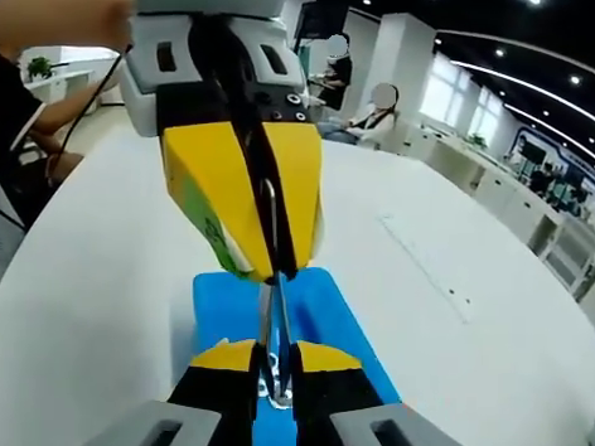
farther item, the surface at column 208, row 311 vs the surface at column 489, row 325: The surface at column 489, row 325.
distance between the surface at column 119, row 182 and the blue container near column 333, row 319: 39 centimeters.
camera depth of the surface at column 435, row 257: 42 centimeters.
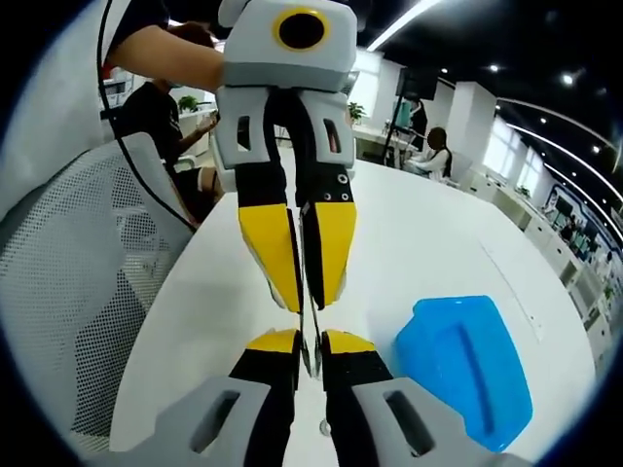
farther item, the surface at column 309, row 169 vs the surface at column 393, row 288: The surface at column 393, row 288.
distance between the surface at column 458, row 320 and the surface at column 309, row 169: 23 centimeters.
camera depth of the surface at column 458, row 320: 18 centimeters.
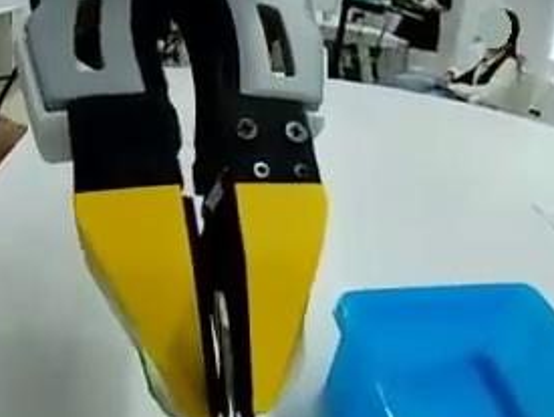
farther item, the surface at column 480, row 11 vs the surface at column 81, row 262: The surface at column 480, row 11.
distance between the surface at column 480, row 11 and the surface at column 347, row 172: 426 centimeters.
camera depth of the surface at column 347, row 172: 42 centimeters.
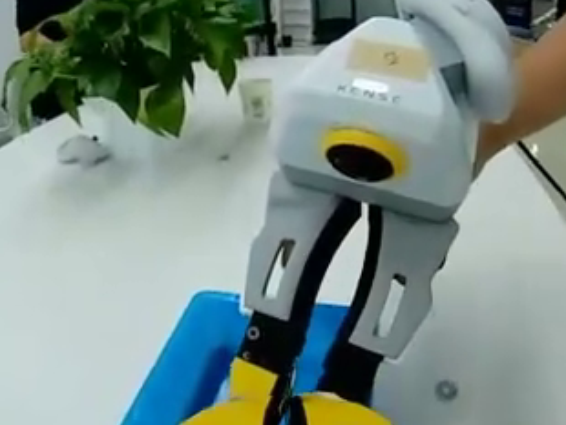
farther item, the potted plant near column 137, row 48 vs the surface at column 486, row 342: The potted plant near column 137, row 48.
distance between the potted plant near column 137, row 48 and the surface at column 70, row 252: 27 centimeters.
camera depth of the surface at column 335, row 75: 11 centimeters.
